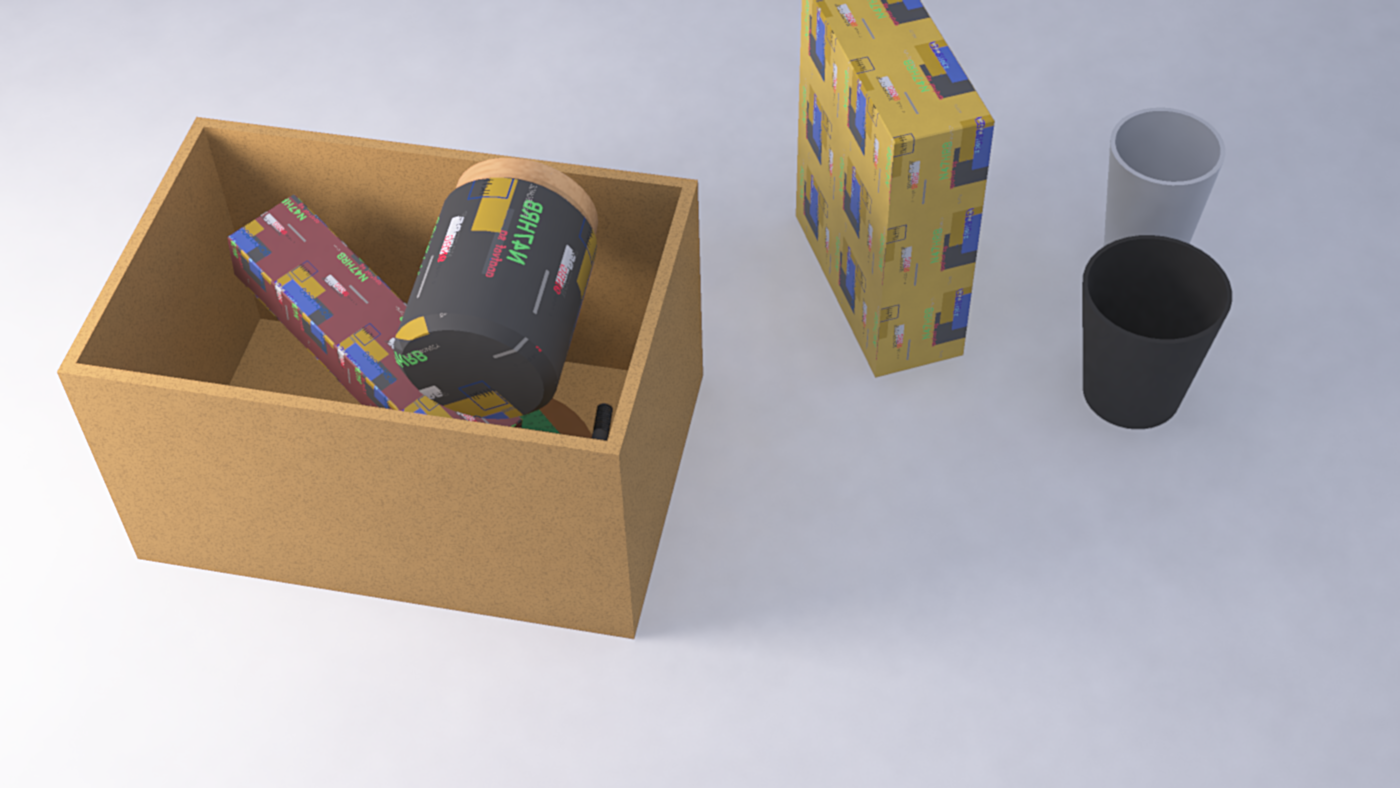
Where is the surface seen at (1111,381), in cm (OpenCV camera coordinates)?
(24.6, -0.7, 112.6)

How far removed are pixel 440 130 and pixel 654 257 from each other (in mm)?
304

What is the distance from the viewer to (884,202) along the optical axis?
107.8 centimetres

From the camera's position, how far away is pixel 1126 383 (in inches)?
44.06

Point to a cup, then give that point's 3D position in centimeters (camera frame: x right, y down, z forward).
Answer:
(1163,158), at (29.8, -15.1, 121.1)

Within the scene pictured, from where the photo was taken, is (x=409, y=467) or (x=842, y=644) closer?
(x=409, y=467)

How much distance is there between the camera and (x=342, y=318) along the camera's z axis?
3.450 ft

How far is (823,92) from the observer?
1.143m

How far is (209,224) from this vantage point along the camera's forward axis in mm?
1126

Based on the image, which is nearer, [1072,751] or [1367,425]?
[1072,751]

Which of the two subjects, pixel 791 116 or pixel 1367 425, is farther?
pixel 791 116

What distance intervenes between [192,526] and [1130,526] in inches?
21.39

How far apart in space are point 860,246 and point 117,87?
0.589m

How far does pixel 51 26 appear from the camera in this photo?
1.427 m

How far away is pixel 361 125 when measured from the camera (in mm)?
1349

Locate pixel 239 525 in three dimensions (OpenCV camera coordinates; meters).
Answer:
(-0.259, 0.074, 1.059)

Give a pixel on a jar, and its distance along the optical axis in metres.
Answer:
(499,290), 0.969 metres

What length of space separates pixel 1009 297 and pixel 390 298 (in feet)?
1.354

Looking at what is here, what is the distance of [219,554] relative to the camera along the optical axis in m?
1.087
